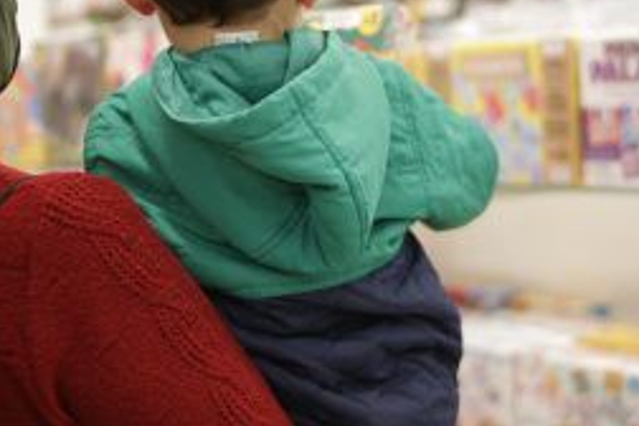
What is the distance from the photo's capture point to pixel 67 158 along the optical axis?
2.91m

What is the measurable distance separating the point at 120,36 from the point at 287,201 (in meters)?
1.81

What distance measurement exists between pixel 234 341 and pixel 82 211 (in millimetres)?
167

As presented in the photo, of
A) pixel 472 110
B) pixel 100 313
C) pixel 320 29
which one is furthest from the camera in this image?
pixel 472 110

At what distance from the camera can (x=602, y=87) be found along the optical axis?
2.14m

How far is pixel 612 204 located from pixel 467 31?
48 cm

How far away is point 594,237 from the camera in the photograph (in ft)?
9.21

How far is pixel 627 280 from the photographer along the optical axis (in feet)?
8.99

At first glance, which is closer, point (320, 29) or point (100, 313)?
point (100, 313)

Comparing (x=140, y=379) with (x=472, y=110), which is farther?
(x=472, y=110)

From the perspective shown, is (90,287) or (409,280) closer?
(90,287)

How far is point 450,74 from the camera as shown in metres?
2.38

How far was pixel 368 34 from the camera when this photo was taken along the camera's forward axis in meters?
1.61

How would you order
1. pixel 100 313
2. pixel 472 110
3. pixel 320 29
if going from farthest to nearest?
pixel 472 110, pixel 320 29, pixel 100 313

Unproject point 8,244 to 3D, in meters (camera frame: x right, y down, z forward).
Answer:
(-0.22, 0.02, 0.91)

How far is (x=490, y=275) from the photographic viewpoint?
120 inches

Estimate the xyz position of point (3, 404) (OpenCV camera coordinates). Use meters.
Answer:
(-0.22, 0.14, 0.93)

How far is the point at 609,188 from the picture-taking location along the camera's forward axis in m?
2.14

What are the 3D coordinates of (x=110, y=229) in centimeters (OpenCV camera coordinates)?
(-15, 1, 92)

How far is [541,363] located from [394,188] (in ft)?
4.02

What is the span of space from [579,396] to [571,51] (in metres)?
0.58

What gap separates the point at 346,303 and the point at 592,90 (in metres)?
1.22

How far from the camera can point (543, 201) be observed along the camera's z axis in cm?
291
